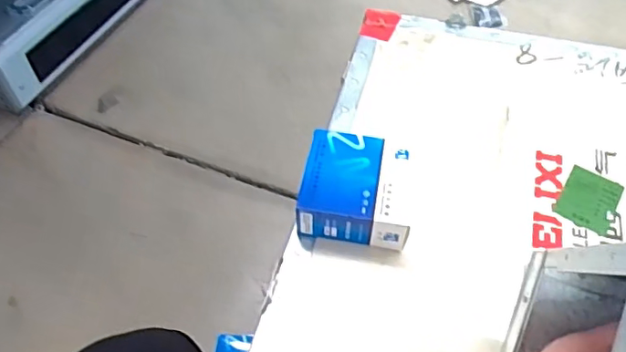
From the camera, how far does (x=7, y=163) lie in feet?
3.503

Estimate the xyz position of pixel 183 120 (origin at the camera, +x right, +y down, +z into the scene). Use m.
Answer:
(-0.267, -0.114, 1.123)

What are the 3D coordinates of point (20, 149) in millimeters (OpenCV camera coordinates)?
(-588, -54, 1095)

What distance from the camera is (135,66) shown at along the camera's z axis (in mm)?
1223

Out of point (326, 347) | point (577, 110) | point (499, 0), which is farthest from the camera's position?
point (499, 0)

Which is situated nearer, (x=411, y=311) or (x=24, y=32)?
(x=411, y=311)

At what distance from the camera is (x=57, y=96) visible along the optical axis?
115.9 centimetres

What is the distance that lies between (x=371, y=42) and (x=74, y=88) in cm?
82.5

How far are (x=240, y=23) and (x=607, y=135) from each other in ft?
3.221

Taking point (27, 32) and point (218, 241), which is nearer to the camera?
point (218, 241)

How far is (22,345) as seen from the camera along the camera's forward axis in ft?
2.924

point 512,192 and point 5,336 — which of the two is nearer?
point 512,192

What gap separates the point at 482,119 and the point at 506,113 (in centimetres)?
2.7

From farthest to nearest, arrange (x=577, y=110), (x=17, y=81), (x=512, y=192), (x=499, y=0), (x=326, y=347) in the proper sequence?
(x=499, y=0) → (x=17, y=81) → (x=577, y=110) → (x=512, y=192) → (x=326, y=347)

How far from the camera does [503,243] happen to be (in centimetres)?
43.7

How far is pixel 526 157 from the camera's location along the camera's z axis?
484 mm

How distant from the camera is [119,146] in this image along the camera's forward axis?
1070 millimetres

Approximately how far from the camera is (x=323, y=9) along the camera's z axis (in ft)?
4.423

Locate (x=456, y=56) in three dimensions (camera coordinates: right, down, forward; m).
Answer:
(0.149, -0.124, 0.566)

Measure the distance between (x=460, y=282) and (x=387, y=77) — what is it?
0.226 meters

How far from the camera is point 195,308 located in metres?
0.941

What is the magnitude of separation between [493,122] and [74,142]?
86.1cm

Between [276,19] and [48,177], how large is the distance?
630 mm
